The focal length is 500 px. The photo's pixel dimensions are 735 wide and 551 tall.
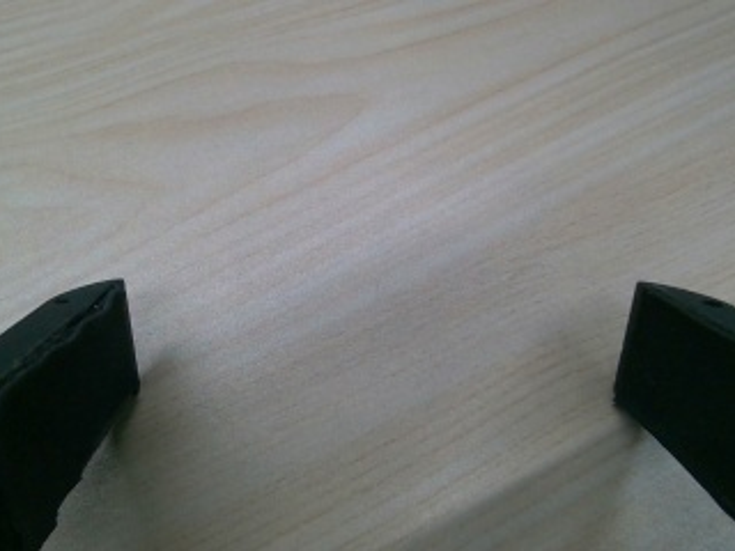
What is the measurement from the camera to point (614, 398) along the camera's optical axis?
3.89 inches

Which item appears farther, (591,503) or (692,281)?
(692,281)

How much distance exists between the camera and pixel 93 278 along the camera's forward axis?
0.10 m

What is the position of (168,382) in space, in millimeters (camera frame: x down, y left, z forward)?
(21, 39, 95)

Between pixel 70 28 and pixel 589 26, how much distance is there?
5.87 inches

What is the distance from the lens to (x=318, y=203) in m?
0.12

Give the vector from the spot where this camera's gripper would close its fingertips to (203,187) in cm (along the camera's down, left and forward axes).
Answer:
(-2.8, 4.0, 0.1)

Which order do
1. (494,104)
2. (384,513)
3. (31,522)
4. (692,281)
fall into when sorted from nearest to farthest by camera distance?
1. (31,522)
2. (384,513)
3. (692,281)
4. (494,104)

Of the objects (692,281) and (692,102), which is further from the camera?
(692,102)

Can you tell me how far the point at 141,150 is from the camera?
11.9cm

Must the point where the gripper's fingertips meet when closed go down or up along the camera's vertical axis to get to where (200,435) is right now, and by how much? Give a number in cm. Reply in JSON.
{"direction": "down", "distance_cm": 2.2}

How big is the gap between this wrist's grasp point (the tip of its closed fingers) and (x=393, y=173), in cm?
3.3

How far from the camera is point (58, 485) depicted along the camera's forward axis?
0.06 m

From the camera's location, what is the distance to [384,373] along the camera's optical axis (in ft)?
0.32

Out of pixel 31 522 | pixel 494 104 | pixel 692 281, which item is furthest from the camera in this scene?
pixel 494 104

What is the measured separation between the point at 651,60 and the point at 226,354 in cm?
13.6

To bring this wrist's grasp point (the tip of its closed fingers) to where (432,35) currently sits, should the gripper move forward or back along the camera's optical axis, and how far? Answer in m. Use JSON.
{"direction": "forward", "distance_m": 0.028}

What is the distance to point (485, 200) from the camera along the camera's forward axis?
4.63 inches

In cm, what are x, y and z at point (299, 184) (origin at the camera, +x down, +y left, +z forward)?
(-2.1, 1.6, 11.7)

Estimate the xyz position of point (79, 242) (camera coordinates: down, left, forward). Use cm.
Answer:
(-0.7, 6.5, 10.7)

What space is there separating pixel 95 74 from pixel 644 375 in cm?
14.4

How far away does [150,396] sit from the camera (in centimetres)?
9.3

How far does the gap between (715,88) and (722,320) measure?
10.0 cm

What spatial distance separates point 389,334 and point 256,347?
0.03 metres

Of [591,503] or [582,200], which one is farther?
[582,200]

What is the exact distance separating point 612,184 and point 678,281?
0.03m

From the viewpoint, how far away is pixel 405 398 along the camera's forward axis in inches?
3.79
